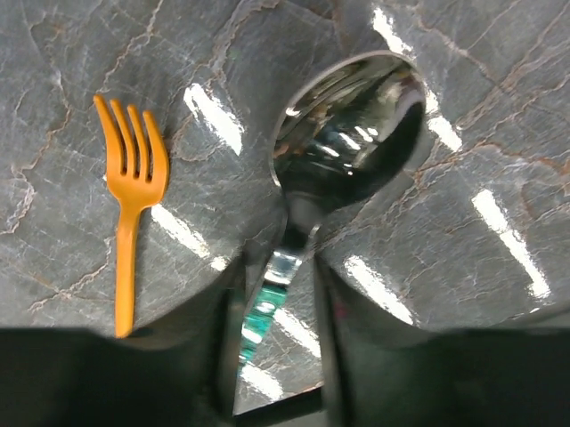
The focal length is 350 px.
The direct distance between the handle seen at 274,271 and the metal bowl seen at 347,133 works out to 6.8 cm.
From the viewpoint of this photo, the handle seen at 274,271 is 14.3 cm away.
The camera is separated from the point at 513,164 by 11.9 cm.
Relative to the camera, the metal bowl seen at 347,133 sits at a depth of 9.9 cm.
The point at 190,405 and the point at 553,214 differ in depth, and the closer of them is the point at 190,405.
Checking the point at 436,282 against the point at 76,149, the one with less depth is the point at 76,149.
